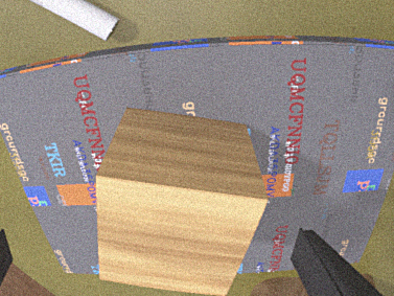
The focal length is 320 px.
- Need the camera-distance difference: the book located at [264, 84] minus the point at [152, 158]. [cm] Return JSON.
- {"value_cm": 2.6}
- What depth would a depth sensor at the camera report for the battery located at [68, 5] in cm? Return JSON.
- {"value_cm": 10.8}
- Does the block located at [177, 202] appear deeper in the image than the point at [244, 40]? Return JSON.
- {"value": false}
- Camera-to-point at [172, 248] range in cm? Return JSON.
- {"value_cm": 9.9}
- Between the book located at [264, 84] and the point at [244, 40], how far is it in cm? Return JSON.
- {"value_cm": 1.9}
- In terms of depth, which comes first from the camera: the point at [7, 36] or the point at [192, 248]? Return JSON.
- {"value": "point at [192, 248]"}
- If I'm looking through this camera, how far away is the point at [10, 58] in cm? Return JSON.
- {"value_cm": 12.7}
